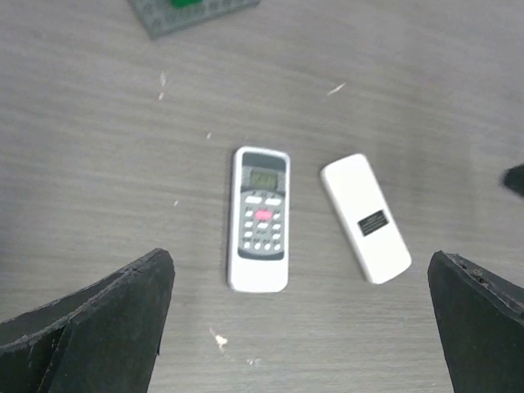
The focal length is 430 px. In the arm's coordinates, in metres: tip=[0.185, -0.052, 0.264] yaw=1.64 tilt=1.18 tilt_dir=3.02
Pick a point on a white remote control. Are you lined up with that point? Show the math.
White remote control: pixel (258, 254)
Spot straight below the gripper: (185, 297)
Gap right in the image ≈ 0.060 m
Gap up in the image ≈ 0.039 m
Image right, in the arm's axes = (cos(yaw), sin(yaw)) = (cos(1.64), sin(1.64)) = (-0.069, 0.998)
Image up, in the arm's axes = (-sin(yaw), cos(yaw)) = (-0.998, -0.069)
Move = gap right * image right + gap up * image up = 0.060 * (-0.069, 0.998) + 0.039 * (-0.998, -0.069) = (-0.043, 0.057) m
Goal = tip + move = (0.185, -0.052) + (-0.043, 0.057) = (0.142, 0.005) m
Distance to move = sqrt((-0.043)^2 + 0.057^2) = 0.071 m
Lined up (within 0.02 m)? 0.071 >= 0.02, so no
